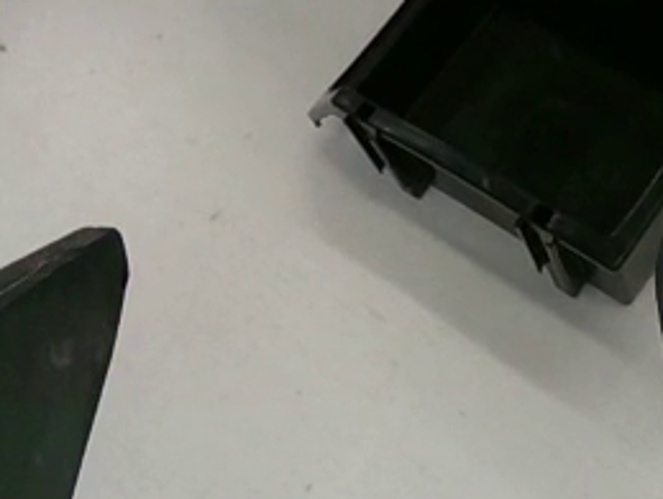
The depth of the spot at (331,464) is 44 centimetres.
Between the spot at (44,405) and the spot at (392,316), the nearer to the camera turns out to be the spot at (44,405).
The spot at (62,211) appears at a camera distance of 54 centimetres.
The spot at (124,438) is at a depth of 48 centimetres.
Looking through the camera, the spot at (282,474) is about 44 centimetres away.
The distance from the camera to the spot at (129,395) is 49 centimetres.
